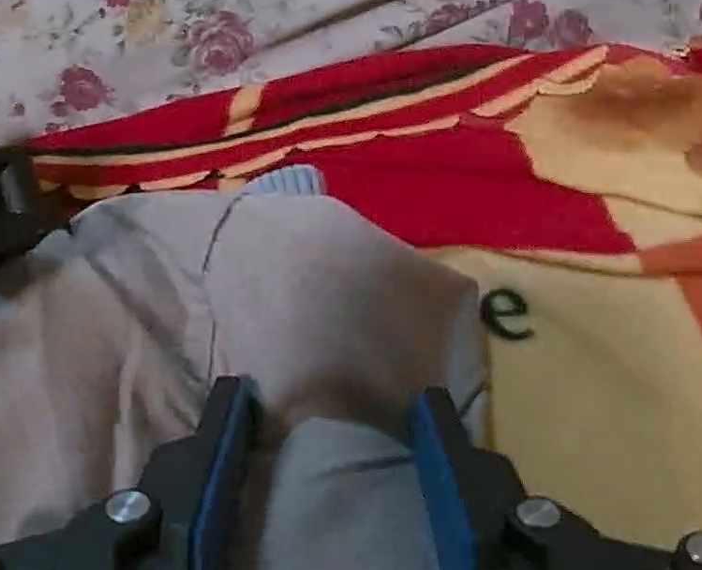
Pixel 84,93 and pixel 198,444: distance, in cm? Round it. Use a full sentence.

The segment joining pixel 84,93 and pixel 198,444 has a length of 22 centimetres.

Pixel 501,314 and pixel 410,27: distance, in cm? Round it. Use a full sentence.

The segment joining pixel 501,314 and pixel 410,27 has a length of 16 centimetres.

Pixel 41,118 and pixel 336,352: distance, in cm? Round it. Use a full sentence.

The segment joining pixel 41,118 and pixel 336,352 has a length of 23 centimetres.

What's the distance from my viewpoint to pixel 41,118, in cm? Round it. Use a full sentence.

From the viewpoint of this photo, pixel 41,118 is 25 centimetres away.

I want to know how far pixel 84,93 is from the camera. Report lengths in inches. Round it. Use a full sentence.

The depth of pixel 84,93 is 10 inches.

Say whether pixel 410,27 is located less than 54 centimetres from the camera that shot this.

yes

